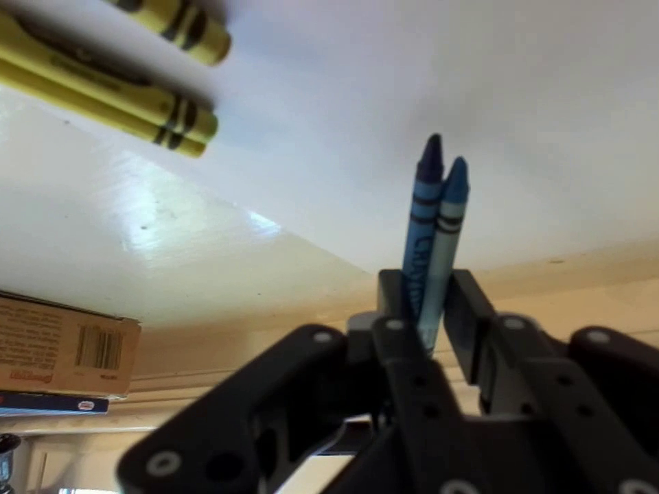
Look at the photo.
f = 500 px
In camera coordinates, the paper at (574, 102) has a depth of 132 mm.
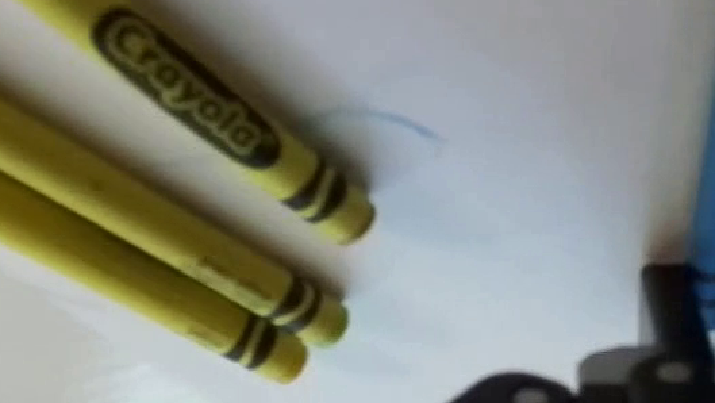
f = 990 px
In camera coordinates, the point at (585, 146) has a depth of 144 mm.
